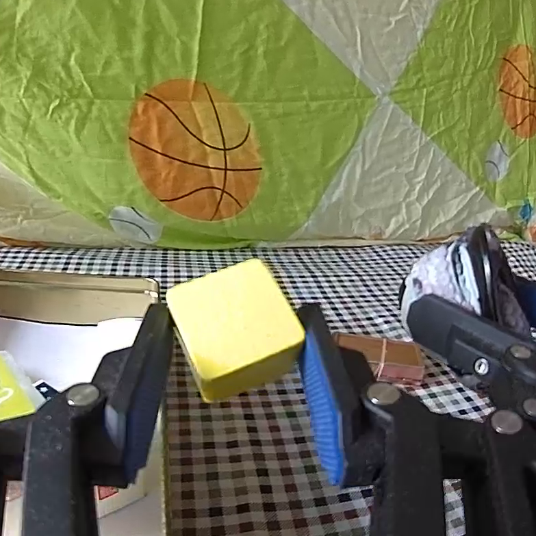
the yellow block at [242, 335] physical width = 3.0 centimeters
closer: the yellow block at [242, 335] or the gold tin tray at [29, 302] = the yellow block
